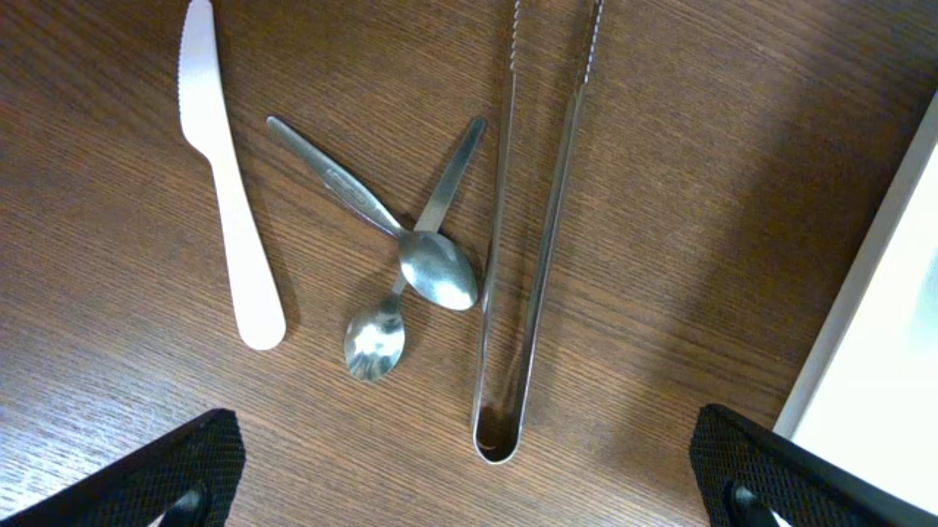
Q: Scanning the gripper left-to-right across the camera view, does it line up with the long metal handle located at [362, 202] before or after crossing where it is now? Answer in JSON.
A: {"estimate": "before"}
Q: Reading the picture as a north-up map, is the long metal handle located at [362, 202] further south than the slim metal utensil handle located at [496, 453]? Answer in JSON.
A: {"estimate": "no"}
